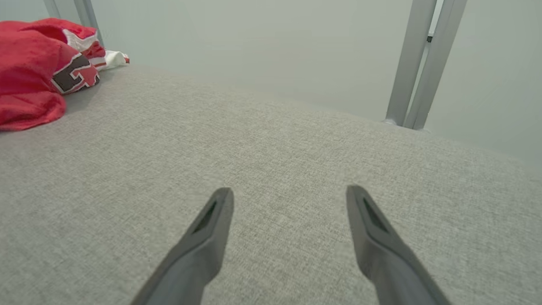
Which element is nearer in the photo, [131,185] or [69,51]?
[131,185]

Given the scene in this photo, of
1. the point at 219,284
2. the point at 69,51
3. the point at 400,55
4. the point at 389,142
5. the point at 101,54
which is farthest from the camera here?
the point at 400,55

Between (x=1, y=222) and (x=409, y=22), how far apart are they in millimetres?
574

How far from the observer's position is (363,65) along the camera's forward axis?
1.853 feet

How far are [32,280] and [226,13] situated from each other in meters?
0.68

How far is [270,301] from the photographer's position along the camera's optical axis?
12.1 cm

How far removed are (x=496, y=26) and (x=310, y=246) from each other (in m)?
0.48

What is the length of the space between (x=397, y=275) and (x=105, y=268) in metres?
0.13

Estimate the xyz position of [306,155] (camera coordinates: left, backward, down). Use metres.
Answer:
(-0.028, -0.219, 0.002)

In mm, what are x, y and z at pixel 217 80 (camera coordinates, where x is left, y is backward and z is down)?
(143, -798, -195)

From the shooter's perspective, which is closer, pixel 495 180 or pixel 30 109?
pixel 495 180

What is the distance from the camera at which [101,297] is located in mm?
124

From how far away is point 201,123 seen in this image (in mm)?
267

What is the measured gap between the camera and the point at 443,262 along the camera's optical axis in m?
0.14

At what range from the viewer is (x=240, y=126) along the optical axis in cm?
26.1

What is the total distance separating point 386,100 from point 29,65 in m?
0.54

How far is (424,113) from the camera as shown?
1.746ft

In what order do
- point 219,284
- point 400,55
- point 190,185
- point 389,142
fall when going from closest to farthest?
point 219,284, point 190,185, point 389,142, point 400,55

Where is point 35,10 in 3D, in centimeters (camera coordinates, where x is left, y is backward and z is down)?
(70.0, -87.7, -42.5)

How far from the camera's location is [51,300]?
12.4 cm

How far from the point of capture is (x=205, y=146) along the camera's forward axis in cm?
23.0

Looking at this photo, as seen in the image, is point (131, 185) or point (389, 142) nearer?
point (131, 185)

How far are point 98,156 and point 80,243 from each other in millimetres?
88
